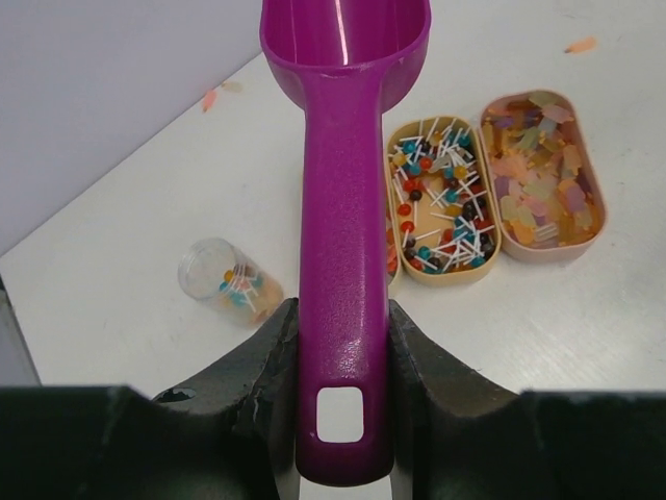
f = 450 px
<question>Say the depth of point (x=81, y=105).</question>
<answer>587 mm</answer>
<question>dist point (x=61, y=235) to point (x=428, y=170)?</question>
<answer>518 mm</answer>
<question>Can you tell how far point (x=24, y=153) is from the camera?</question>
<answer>588 mm</answer>
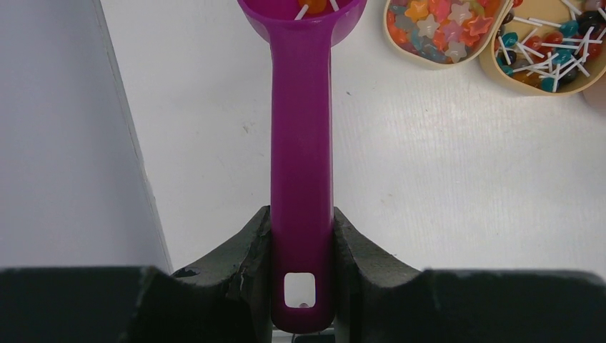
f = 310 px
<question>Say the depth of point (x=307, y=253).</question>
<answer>105 mm</answer>
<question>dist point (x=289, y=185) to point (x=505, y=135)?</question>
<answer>323 mm</answer>
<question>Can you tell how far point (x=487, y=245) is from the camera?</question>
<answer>365 mm</answer>
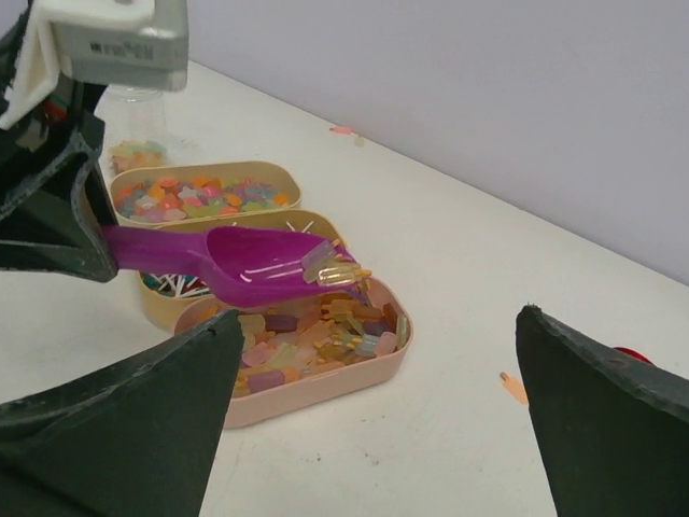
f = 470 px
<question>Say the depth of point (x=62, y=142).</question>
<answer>194 mm</answer>
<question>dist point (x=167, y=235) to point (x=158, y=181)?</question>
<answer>242 mm</answer>
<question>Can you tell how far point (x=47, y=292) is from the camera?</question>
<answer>418 mm</answer>
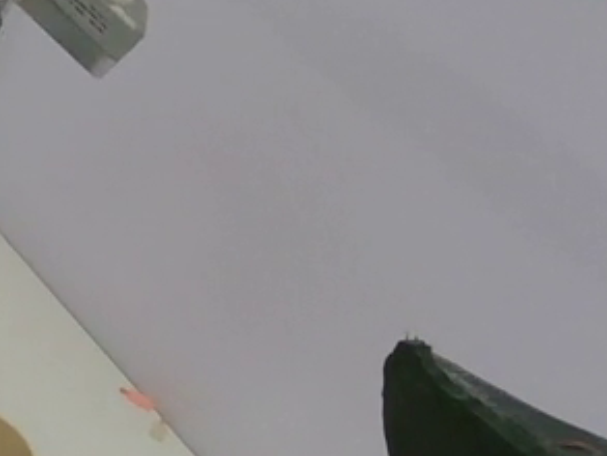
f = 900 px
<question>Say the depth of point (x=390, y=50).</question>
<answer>765 mm</answer>
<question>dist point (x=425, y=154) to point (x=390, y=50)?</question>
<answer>92 mm</answer>
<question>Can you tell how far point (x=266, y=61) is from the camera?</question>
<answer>817 mm</answer>
